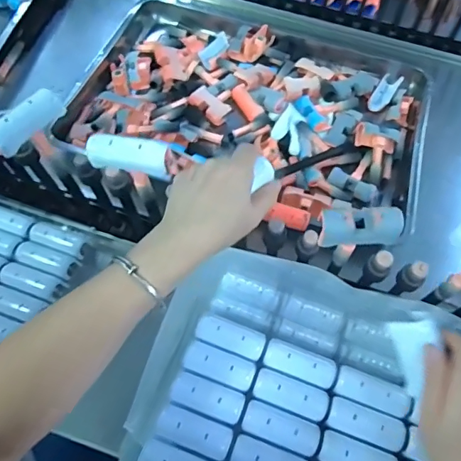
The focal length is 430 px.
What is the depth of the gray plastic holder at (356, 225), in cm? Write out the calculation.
Edges: (321, 228), (404, 225)
Physical span ≈ 7.7 cm
Span in pixels = √((404 - 321)² + (228 - 225)²) = 83 px
Distance = focal length × physical span / span in pixels = 430 × 7.7 / 83 = 39.9 cm
